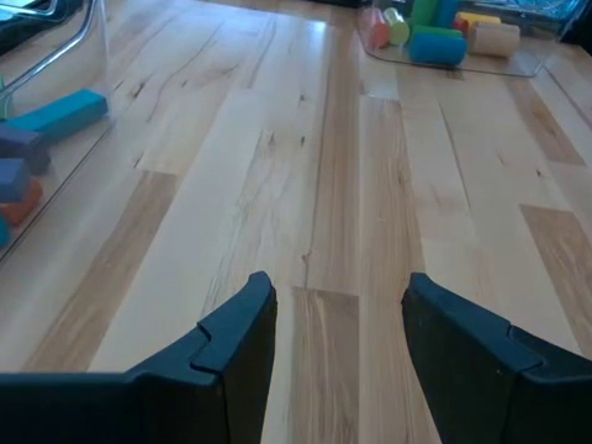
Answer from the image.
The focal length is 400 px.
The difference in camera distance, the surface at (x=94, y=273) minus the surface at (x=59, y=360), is 3.5 centimetres.
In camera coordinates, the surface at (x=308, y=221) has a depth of 27.2 centimetres.
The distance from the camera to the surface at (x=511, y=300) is 24.3 centimetres.
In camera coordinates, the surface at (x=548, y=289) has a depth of 25.3 centimetres.
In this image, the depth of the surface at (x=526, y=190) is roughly 32.1 centimetres.
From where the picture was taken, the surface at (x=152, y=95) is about 35.6 centimetres away.
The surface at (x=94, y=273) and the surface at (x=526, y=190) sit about 32.0 centimetres from each other.
